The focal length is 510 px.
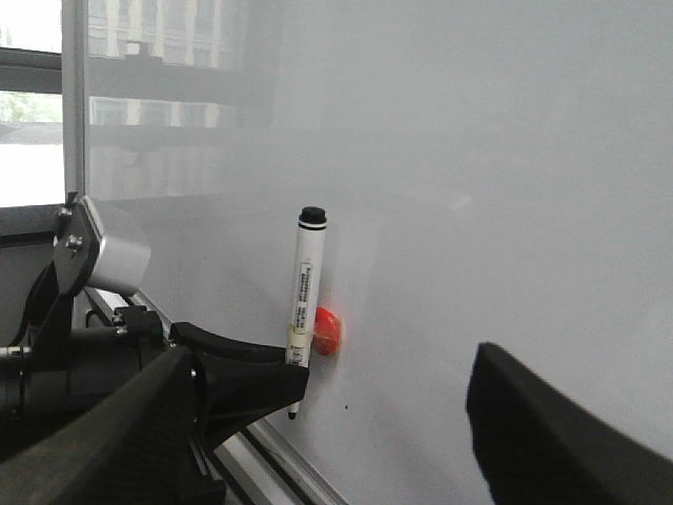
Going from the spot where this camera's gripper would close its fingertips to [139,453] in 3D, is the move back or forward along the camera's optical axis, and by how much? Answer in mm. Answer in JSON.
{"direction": "back", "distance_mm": 36}

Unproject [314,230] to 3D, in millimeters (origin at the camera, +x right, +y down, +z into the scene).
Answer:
(-14, -6, 275)

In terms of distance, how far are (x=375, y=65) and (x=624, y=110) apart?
12.2 centimetres

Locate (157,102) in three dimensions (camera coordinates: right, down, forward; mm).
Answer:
(-159, -121, 450)

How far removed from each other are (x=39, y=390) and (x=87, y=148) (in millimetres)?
451

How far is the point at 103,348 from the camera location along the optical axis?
23.7 centimetres

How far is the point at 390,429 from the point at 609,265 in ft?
0.490

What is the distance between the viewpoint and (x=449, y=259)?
0.239 m

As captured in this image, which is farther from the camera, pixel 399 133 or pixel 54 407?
pixel 399 133

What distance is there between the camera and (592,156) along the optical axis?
188 mm

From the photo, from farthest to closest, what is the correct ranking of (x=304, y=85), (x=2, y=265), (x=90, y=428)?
(x=2, y=265), (x=304, y=85), (x=90, y=428)

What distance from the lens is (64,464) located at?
0.069 meters

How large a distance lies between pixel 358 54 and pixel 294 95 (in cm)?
5.6

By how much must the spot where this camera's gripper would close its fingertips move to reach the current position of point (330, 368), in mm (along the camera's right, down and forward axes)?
(-7, 45, 196)

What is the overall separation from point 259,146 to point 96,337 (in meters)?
0.161

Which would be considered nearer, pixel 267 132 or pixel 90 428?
pixel 90 428

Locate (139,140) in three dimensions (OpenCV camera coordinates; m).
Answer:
(-0.190, -0.095, 0.488)

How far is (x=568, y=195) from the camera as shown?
0.196 meters

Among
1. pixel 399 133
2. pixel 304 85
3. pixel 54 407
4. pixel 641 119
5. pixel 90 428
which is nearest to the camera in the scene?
pixel 90 428

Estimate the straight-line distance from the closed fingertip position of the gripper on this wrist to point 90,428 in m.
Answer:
0.055

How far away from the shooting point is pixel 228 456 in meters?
0.417

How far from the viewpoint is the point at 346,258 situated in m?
0.293

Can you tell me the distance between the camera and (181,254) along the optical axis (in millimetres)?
450

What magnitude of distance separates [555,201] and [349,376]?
0.159 meters

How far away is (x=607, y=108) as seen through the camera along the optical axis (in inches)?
7.17

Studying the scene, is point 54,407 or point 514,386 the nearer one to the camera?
point 514,386

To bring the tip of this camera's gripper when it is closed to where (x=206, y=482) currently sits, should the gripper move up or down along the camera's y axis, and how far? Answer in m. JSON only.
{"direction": "down", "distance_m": 0.069}
